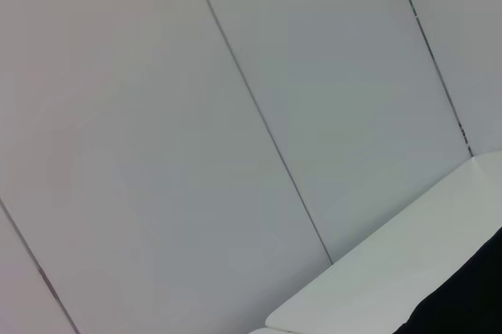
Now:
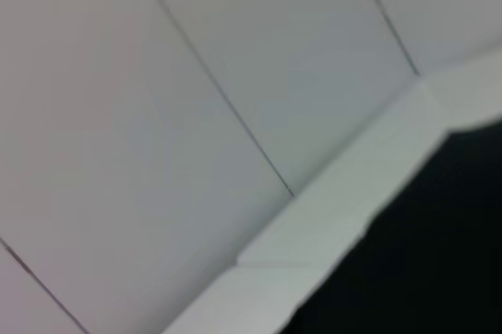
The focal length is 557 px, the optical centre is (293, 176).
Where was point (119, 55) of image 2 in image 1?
[183, 98]
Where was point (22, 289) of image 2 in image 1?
[46, 318]
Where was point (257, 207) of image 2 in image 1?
[293, 267]
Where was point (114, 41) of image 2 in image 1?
[181, 84]
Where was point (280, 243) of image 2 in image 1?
[313, 311]
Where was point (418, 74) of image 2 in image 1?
[475, 155]
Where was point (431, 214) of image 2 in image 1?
[485, 313]
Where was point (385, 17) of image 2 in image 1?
[448, 94]
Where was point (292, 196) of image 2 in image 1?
[331, 262]
